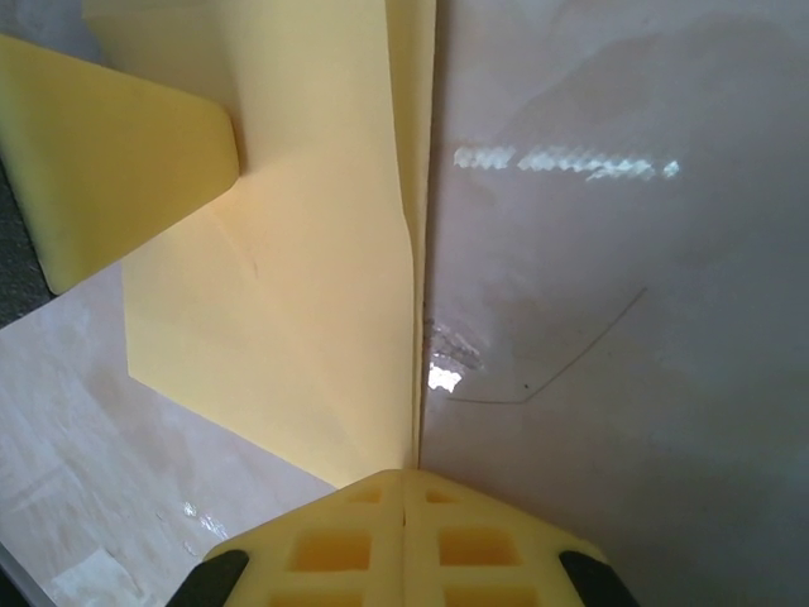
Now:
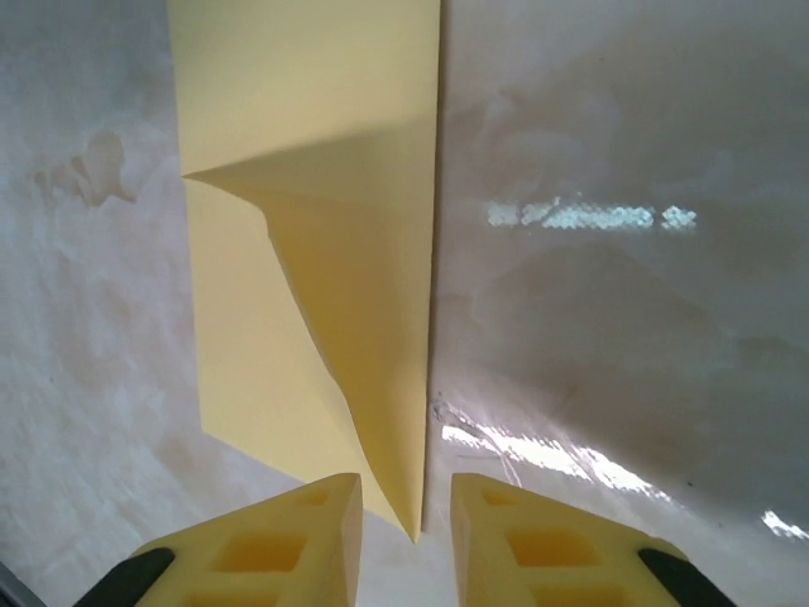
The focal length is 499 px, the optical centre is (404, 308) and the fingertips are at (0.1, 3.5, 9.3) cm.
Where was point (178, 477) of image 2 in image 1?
[110, 413]
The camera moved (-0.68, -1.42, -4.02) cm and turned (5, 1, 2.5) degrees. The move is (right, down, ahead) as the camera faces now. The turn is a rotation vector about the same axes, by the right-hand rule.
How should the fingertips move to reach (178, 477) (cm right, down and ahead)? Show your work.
Same point in image 1: (110, 413)
Lens distortion: small
With the camera's turn undone = (110, 413) rotated by (-5, -1, -2.5) degrees = (97, 474)
Parallax in x = 97 - 178 = -81 px
Pixels from centre = 97 - 404 = -307 px
Depth = (focal length * move right - pixels from centre * move ahead) / parallax = (499 * (-0.68) - (-307) * (-4.02)) / (-81) = (-339.32 - 1234.14) / (-81) = -1573.46 / (-81) = 19.4 cm
Right of the camera = (x - centre x) * depth / focal length = (178 - 404) * 19.4 / 499 = -8.8 cm
Down from the camera = (y - centre y) * depth / focal length = (477 - 308) * 19.4 / 499 = 6.6 cm
Offset = (right, down, depth) - fingertips = (-8.8, 6.6, 19.4) - (0.1, 3.5, 9.3) = (-8.9, 3.1, 10.1) cm
Between the fingers? no
